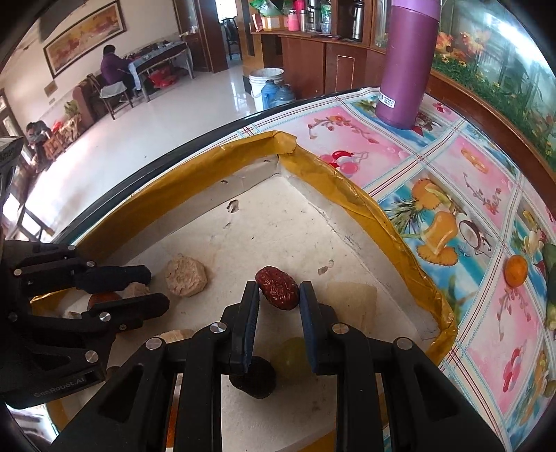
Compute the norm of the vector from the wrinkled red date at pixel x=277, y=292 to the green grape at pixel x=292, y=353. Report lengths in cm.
Somewhere around 3.5 cm.
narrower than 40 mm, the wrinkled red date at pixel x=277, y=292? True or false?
true
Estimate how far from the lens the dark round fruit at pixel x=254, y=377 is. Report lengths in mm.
About 93 mm.
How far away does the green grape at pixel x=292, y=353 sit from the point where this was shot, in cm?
Estimated at 9.9 cm.
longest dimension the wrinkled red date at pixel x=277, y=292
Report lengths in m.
I'd say 0.030 m.
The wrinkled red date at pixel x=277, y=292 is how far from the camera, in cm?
11.5 cm, roughly.
